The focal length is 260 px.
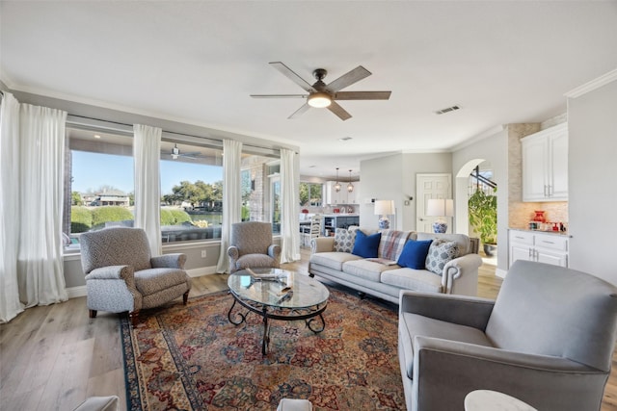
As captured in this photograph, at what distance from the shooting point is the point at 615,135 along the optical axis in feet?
8.72

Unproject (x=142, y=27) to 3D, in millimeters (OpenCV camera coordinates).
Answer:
(-1285, -1378, 1995)

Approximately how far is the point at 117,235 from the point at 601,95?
5.65m

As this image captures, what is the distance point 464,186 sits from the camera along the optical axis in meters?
6.14

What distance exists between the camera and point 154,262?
10.6ft

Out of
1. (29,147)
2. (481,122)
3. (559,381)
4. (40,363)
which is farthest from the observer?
(481,122)

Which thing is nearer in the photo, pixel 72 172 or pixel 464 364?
pixel 464 364

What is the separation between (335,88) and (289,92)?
3.27 ft

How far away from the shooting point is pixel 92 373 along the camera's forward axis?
1.83 meters

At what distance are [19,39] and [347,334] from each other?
3.79 meters

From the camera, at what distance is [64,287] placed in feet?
10.5

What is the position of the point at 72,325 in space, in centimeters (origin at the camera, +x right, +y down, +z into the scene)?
(-233, 119, 255)

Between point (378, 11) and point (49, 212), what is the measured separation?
408 cm

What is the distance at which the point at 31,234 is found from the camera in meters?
3.00

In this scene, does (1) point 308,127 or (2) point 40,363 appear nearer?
(2) point 40,363

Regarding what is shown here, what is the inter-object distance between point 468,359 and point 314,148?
552cm

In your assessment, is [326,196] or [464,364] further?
[326,196]

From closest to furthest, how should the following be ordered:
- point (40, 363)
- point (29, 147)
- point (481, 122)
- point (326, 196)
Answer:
point (40, 363) < point (29, 147) < point (481, 122) < point (326, 196)

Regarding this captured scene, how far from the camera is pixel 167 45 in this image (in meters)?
2.23

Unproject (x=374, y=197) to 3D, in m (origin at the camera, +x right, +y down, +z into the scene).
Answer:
(1.83, -0.21, 7.14)

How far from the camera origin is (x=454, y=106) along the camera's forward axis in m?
3.57

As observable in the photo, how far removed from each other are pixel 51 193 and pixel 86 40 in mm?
1995

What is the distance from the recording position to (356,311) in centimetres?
294
